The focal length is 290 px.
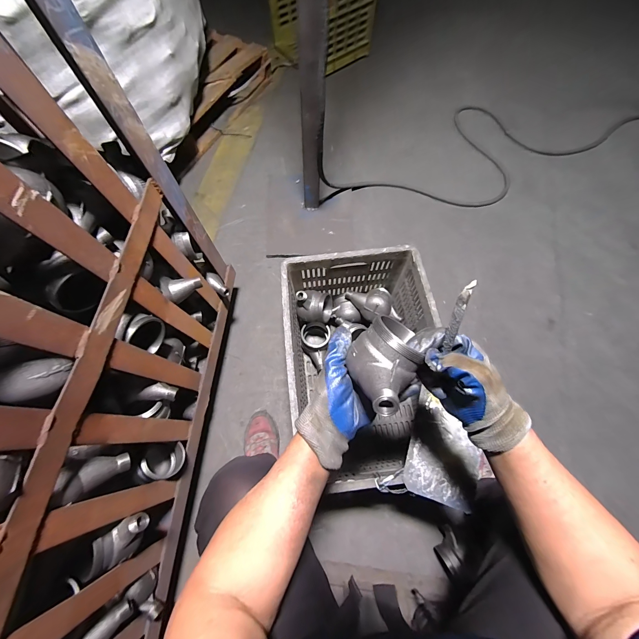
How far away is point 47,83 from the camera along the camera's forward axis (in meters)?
0.632

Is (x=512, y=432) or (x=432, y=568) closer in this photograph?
(x=512, y=432)

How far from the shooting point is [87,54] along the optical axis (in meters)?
0.325

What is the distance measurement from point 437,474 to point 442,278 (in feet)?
2.011

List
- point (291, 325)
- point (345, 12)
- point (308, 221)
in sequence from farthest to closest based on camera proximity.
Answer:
point (345, 12), point (308, 221), point (291, 325)

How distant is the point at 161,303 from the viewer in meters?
0.514

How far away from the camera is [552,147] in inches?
44.25

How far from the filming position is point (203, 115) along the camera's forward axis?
1.081 meters

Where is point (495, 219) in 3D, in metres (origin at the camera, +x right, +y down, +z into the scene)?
(0.634, -0.360, 1.042)

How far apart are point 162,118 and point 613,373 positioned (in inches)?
58.08

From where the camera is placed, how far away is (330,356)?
0.358m

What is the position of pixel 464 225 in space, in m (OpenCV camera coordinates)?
(0.505, -0.329, 1.012)

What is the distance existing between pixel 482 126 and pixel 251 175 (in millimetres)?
995

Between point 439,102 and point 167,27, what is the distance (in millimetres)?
1102

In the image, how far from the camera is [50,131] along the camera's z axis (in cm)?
29.8

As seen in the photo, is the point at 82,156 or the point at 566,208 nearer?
the point at 82,156

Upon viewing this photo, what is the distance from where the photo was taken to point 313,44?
55.2cm

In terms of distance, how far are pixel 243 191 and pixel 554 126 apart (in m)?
1.205

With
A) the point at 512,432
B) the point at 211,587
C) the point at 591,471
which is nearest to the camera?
the point at 211,587

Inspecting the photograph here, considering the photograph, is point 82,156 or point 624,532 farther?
point 82,156

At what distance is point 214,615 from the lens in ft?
0.793

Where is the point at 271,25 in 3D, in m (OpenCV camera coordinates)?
(-0.225, -1.366, 1.348)

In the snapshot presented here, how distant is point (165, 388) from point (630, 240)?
1.491m
